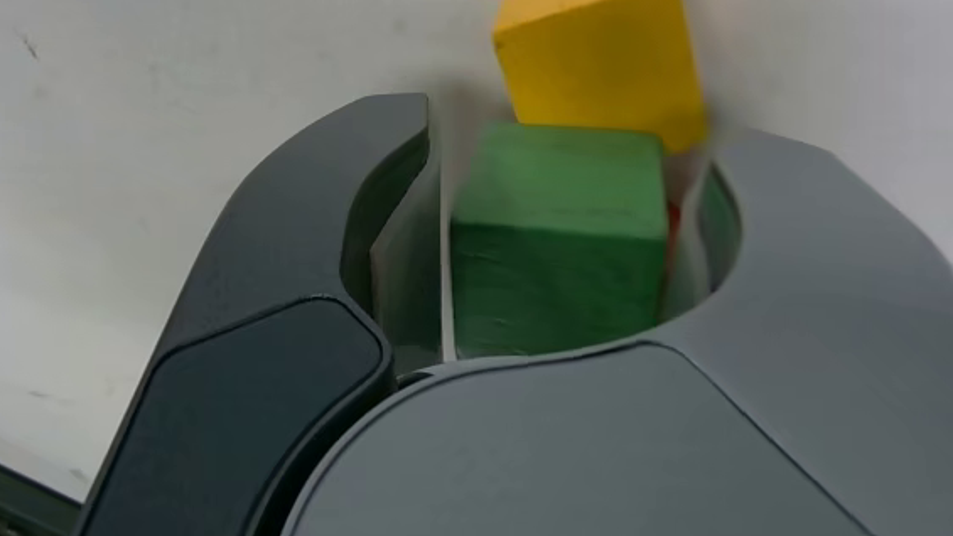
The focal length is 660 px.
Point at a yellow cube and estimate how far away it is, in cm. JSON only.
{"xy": [594, 53], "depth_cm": 14.5}
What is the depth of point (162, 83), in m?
0.213
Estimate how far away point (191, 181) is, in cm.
23.4
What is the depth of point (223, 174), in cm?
22.9
